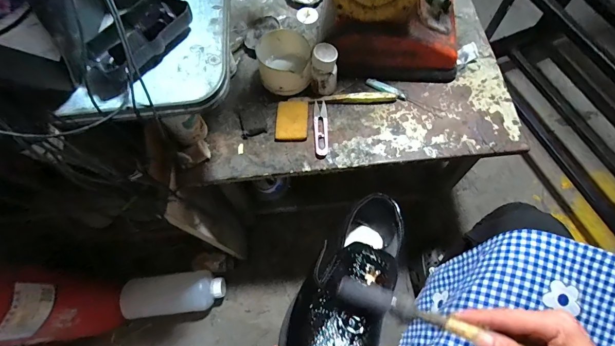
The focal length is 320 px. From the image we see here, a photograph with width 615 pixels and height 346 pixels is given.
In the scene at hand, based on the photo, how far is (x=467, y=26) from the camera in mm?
585

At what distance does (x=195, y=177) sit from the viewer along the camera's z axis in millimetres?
481

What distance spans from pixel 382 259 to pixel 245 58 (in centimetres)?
44.1

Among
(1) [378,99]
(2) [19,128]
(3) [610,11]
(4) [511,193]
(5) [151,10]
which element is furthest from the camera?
(4) [511,193]

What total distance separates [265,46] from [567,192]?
2.913 ft

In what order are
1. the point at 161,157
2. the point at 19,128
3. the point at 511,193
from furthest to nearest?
the point at 511,193
the point at 161,157
the point at 19,128

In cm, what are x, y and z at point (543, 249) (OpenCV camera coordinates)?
(25.5, 8.2, 33.3)

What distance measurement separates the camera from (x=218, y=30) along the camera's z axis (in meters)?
0.35

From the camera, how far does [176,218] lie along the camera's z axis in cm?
47.5

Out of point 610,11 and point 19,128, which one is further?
point 610,11

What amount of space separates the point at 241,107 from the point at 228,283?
0.46 metres

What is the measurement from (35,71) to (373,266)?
13.95 inches

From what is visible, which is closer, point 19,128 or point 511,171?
point 19,128

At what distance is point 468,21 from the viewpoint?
0.59 metres

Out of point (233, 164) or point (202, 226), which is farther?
point (202, 226)

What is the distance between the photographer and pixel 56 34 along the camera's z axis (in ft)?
0.89

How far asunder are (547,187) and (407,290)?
50.5cm

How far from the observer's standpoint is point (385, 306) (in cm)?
27.6

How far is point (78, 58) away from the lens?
0.995 ft

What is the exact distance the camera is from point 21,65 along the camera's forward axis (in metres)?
0.27

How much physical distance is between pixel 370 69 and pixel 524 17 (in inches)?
40.09

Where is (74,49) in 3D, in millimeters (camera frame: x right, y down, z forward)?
(-213, -113, 297)

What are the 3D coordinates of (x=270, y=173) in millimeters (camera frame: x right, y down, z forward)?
(-56, 1, 486)
